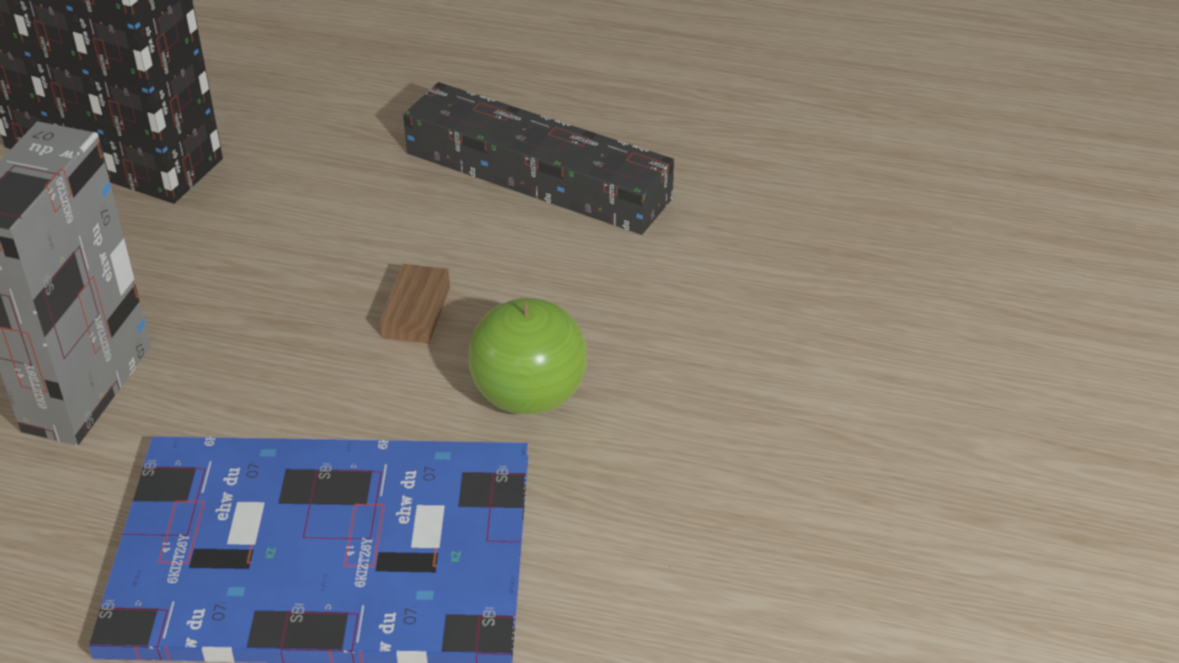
How much distance separates the camera from the block at column 415, row 304, in cm?
110.2 cm
Q: distance between the point at column 488, row 471 and the book at column 318, row 553, in cm?
11.2 cm
Tell me the distance between the camera and the box at column 64, row 285. Measure in cm.
98.1 cm
